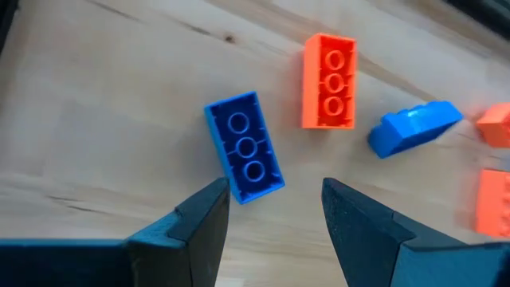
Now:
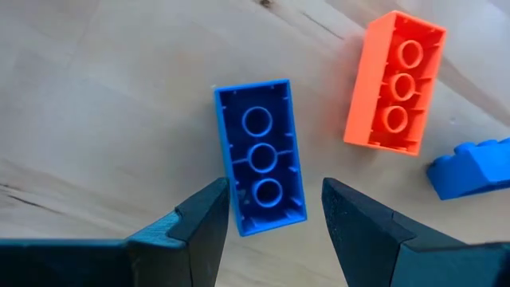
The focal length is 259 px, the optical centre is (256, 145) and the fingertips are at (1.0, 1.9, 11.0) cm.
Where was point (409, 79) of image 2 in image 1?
[337, 77]
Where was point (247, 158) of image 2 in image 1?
[236, 149]
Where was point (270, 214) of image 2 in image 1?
[258, 186]
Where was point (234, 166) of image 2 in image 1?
[228, 156]
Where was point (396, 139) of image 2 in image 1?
[337, 120]
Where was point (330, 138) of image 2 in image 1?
[291, 126]
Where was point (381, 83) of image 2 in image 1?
[319, 83]
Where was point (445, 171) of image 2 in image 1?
[379, 136]
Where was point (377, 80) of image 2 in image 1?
[316, 81]
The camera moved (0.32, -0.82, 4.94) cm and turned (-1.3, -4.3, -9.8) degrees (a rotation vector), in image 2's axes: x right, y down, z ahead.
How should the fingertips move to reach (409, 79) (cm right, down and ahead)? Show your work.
Match in image 1: (337, 77)
Lens distortion: small
Corrected for the turn = (337, 77) rotated by (1.3, 4.3, 9.8) degrees = (371, 86)
Disparity in x = 371 - 409 = -38 px
Pixels from centre = 371 - 256 = 115 px
Depth = (focal length × move right - pixels from centre × move ahead) / disparity = (259 × 0.32 - 115 × 4.94) / (-38) = (82.88 - 568.1) / (-38) = -485.22 / (-38) = 12.8 cm
Right of the camera = (x - centre x) × depth / focal length = (409 - 256) × 12.8 / 259 = 7.6 cm
Down from the camera = (y - centre y) × depth / focal length = (79 - 145) × 12.8 / 259 = -3.3 cm
From the fingertips = (right, down, depth) - fingertips = (7.6, -3.3, 12.8) - (1.0, 1.9, 11.0) = (6.6, -5.2, 1.8) cm
Would closing now pinch that exact spot? no
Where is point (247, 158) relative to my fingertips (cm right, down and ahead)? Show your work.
Match in image 1: (236, 149)
Lens distortion: small
Corrected for the turn = (236, 149) rotated by (1.3, 4.3, 9.8) degrees = (255, 141)
Disparity in y = 141 - 158 = -17 px
Pixels from centre = 141 - 145 = -4 px
Depth = (focal length × move down - pixels from centre × move ahead) / disparity = (259 × (-0.82) - (-4) × 4.94) / (-17) = (-212.38 - (-19.76)) / (-17) = -192.62 / (-17) = 11.3 cm
Right of the camera = (x - centre x) × depth / focal length = (247 - 256) × 11.3 / 259 = -0.4 cm
Down from the camera = (y - centre y) × depth / focal length = (158 - 145) × 11.3 / 259 = 0.6 cm
From the fingertips = (right, down, depth) - fingertips = (-0.4, 0.6, 11.3) - (1.0, 1.9, 11.0) = (-1.4, -1.3, 0.3) cm
Would closing now pinch that exact spot? maybe
